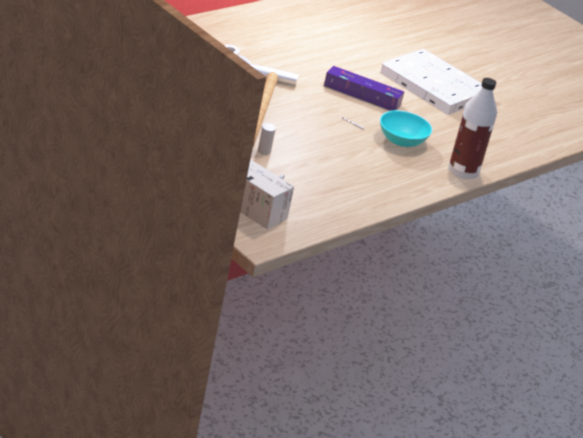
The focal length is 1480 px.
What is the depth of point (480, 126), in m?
3.06
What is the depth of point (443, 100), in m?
3.35
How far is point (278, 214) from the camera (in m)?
2.84
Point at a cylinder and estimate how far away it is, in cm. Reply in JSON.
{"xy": [266, 139], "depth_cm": 304.0}
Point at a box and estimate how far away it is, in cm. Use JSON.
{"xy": [363, 88], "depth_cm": 331.6}
